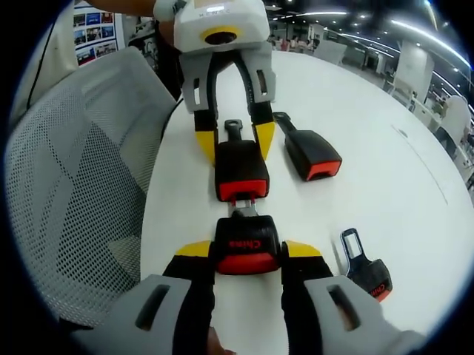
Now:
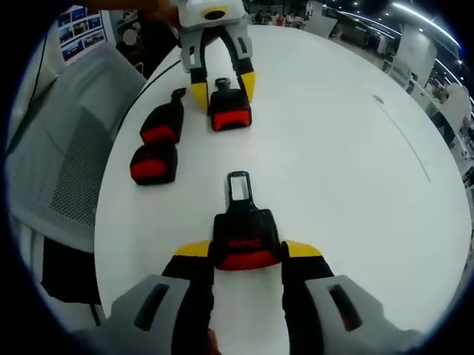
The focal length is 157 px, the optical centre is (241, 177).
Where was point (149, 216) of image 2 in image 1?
[250, 288]
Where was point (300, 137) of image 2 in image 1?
[368, 182]
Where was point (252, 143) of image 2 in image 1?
[339, 192]
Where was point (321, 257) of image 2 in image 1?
on the gripper
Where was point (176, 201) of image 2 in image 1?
hidden
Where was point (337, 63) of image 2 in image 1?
[362, 95]
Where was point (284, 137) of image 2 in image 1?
[358, 183]
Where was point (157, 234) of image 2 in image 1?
[266, 307]
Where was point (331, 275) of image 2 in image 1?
on the gripper
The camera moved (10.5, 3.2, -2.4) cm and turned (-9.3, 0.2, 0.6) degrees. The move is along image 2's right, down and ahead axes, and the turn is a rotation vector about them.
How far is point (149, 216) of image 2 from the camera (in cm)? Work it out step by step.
Same point in image 1: (250, 288)
Lens distortion: too large to triangulate
Depth ~ 14.4 cm
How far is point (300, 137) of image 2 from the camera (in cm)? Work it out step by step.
Same point in image 1: (368, 182)
Lens distortion: too large to triangulate
Depth ~ 19.8 cm
